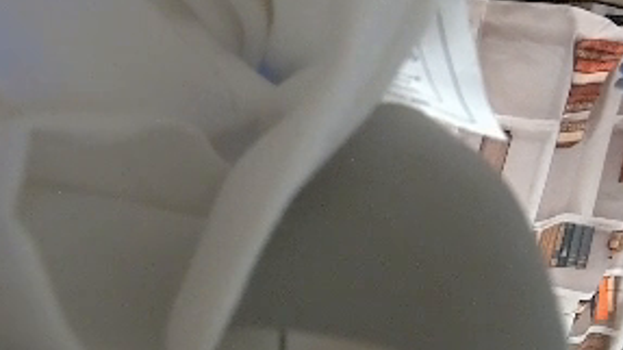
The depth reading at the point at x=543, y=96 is 94.0 centimeters.
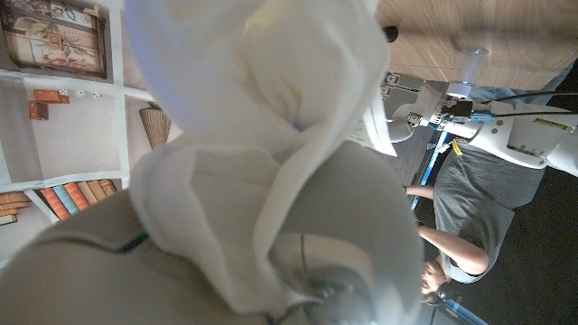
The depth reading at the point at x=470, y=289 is 147.1 centimeters.
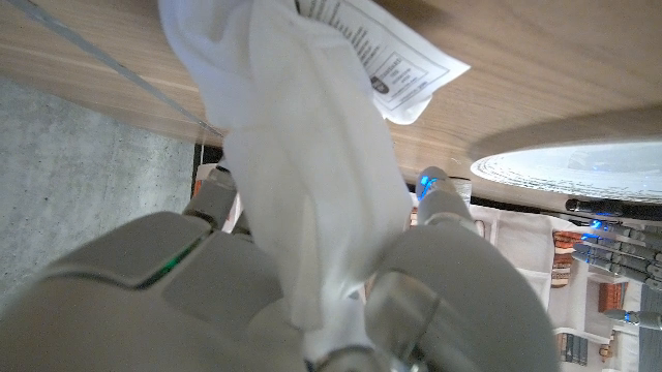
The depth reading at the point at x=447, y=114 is 17.0 centimeters.
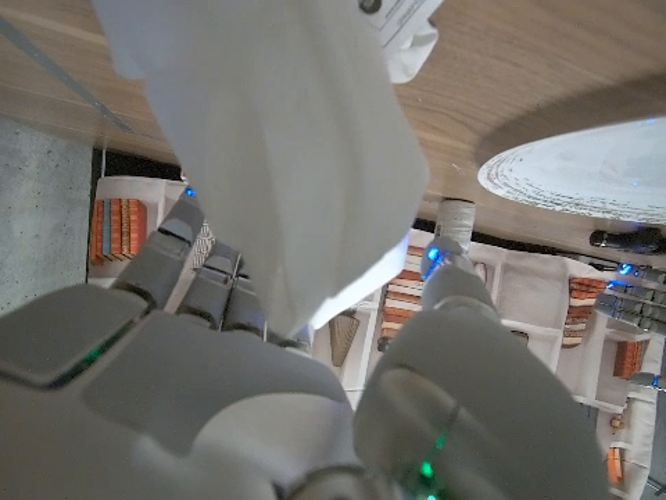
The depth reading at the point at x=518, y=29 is 13.0 centimeters.
